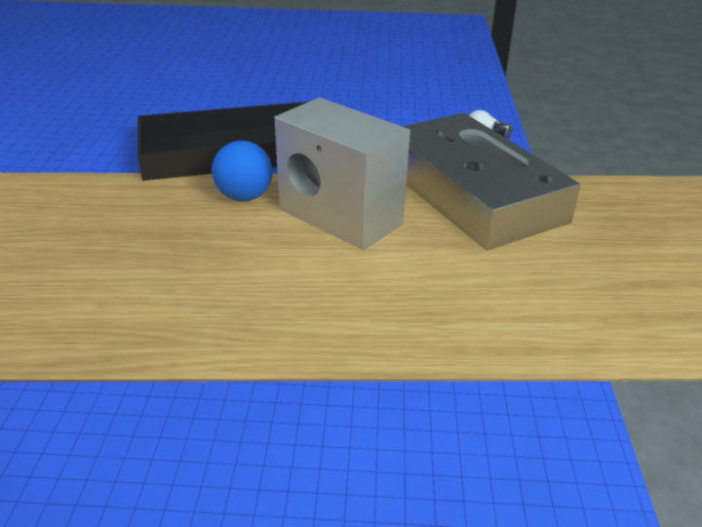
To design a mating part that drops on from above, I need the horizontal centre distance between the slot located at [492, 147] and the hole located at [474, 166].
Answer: Around 34 millimeters
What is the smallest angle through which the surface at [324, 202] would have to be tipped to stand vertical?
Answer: Around 0°
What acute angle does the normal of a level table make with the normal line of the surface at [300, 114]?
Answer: Around 0°
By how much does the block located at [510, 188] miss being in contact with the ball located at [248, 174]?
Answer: Around 94 millimeters
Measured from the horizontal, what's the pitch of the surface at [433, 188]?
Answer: Around 90°
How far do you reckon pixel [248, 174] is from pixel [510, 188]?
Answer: Around 177 millimeters
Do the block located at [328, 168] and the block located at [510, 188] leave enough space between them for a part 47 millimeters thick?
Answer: No
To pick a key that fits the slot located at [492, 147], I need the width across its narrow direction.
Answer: Around 21 millimeters
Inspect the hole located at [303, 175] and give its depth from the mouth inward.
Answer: Around 15 millimeters
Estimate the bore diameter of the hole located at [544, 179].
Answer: Around 11 millimeters
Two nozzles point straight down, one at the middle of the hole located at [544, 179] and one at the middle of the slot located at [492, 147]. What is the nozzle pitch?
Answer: Around 54 millimeters
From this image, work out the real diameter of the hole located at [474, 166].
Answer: Around 14 millimeters
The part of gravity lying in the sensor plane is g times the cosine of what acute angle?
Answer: Around 36°
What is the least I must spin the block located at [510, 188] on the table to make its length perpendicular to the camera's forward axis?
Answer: Around 61°
